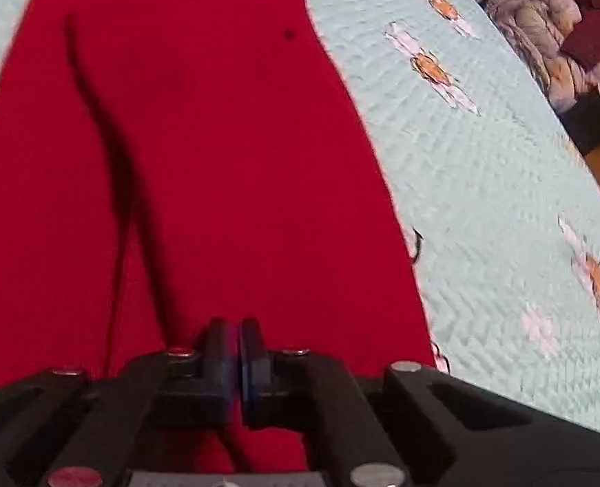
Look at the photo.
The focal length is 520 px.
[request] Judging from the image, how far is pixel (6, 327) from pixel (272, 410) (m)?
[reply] ~0.09 m
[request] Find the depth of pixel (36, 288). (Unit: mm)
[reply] Somewhere near 149 mm.
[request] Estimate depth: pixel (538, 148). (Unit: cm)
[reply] Its depth is about 70 cm.
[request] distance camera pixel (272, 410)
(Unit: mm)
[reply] Around 98 mm.
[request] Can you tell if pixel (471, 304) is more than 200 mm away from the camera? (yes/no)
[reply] yes
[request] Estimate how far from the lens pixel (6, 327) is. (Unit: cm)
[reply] 14 cm or so.
